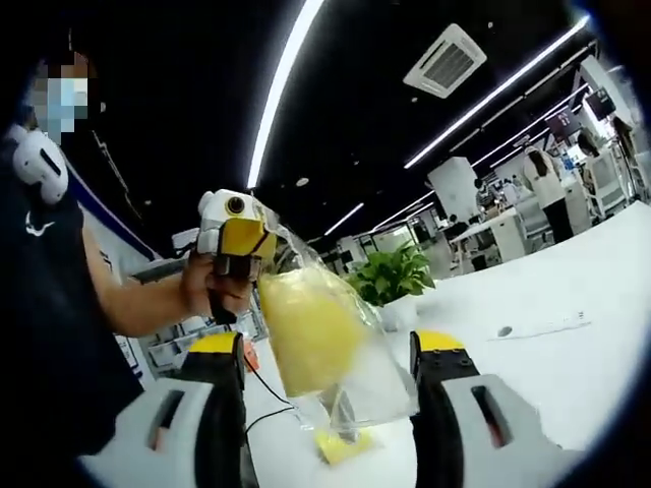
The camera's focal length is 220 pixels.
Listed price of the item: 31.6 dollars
Camera distance of the spot at pixel (458, 368)? Answer in meters.
Answer: 0.07
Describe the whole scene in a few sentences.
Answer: A wide-angle view shows an office with a dark ceiling, long strip lights and white desks. A person in dark clothing on the left holds a white, yellow and black handheld device, and a clear plastic bag with something yellow in it is in front of the camera's gripper. A leafy plant stands on the table, and other people and chairs are in the background.
Looking at this photo, what's the depth of the potted green plant at (393, 276)? Answer in meters.
Answer: 0.74
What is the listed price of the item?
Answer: 31.6 dollars
Which one is less deep in the scene, the spot at pixel (395, 322) or the spot at pixel (447, 220)?
Answer: spot at pixel (395, 322)
Order the spot at pixel (144, 267) and the spot at pixel (224, 170) by distance to the camera: which is closest?
Answer: spot at pixel (144, 267)
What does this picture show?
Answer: It shows a gripper's view of a clear plastic bag with yellow contents above a white table in an office, with a person holding a handheld device nearby.
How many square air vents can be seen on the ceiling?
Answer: There is one square air vent on the ceiling.
